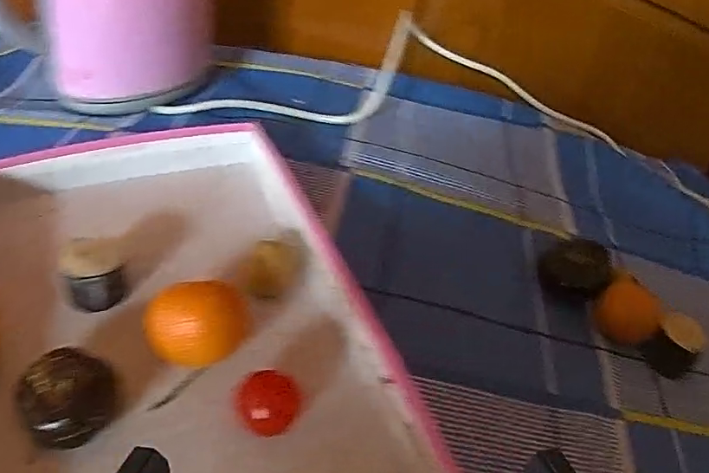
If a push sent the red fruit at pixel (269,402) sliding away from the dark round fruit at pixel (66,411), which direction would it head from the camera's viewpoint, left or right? right
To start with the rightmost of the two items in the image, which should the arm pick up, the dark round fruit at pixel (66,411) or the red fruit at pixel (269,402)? the red fruit
